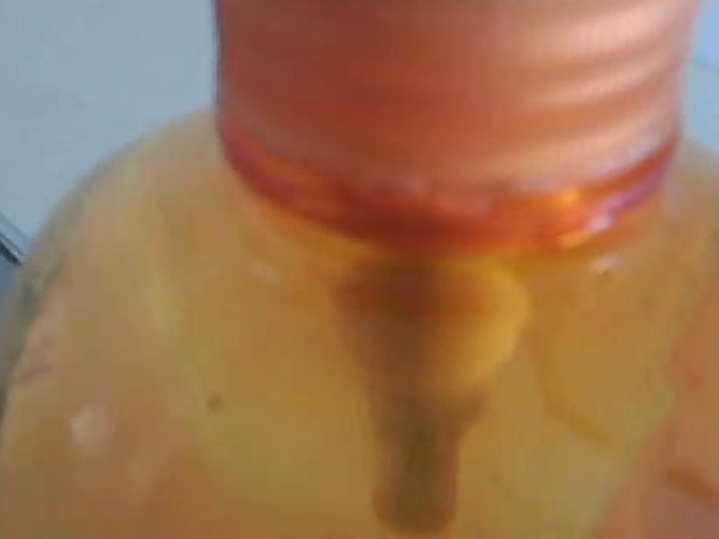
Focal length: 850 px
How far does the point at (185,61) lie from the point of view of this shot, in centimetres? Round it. 39 centimetres, roughly.
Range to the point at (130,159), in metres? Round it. It's roughly 0.35 metres from the lens.
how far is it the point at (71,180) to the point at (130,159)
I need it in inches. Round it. Somewhere around 1 inch.
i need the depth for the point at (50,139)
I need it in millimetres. About 345 millimetres from the camera.
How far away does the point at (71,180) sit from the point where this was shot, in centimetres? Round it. Roughly 34 centimetres.
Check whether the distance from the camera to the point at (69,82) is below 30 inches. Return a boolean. true
